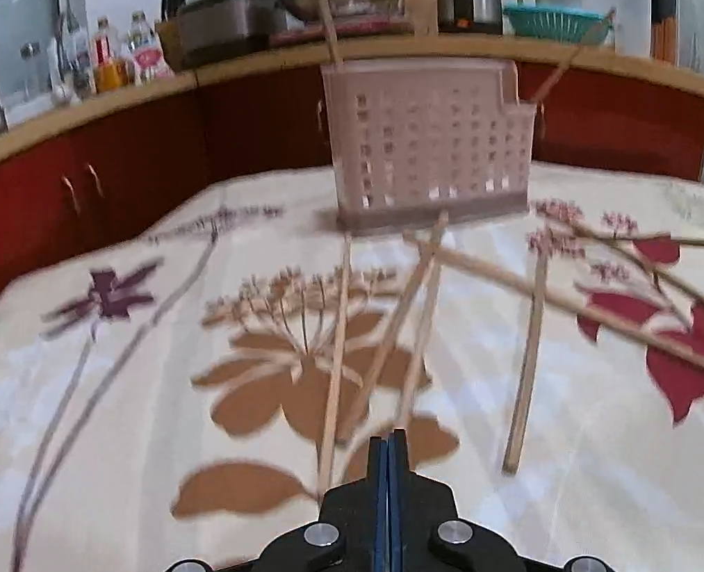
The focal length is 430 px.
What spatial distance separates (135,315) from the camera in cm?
30.0

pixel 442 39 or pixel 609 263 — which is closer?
pixel 609 263

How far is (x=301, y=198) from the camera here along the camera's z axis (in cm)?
50.6

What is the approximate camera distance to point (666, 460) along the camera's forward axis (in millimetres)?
145

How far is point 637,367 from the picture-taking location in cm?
20.1

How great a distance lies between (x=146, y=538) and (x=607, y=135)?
85.1cm

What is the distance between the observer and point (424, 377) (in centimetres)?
21.5

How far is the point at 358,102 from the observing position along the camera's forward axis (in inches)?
12.15

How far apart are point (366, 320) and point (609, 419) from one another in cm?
15.3

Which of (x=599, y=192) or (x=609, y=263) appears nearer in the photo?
(x=609, y=263)

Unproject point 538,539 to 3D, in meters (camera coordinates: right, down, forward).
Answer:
(0.070, 0.095, 0.129)

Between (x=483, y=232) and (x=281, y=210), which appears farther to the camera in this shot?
(x=281, y=210)

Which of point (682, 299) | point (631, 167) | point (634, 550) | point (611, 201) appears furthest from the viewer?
point (631, 167)

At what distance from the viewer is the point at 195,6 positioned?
0.910 meters

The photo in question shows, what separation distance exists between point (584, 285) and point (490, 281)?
72mm

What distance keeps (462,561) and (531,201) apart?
1.381ft

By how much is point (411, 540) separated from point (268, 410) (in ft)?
0.475

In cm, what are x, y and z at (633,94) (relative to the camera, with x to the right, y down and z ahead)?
(49.0, -36.7, 59.0)

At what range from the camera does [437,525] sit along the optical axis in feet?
0.244

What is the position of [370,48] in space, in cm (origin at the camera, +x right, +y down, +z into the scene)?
(2.7, -45.9, 73.0)

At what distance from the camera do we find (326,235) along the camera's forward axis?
380 mm

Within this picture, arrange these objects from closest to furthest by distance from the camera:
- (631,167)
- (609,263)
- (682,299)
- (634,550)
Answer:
(634,550)
(682,299)
(609,263)
(631,167)
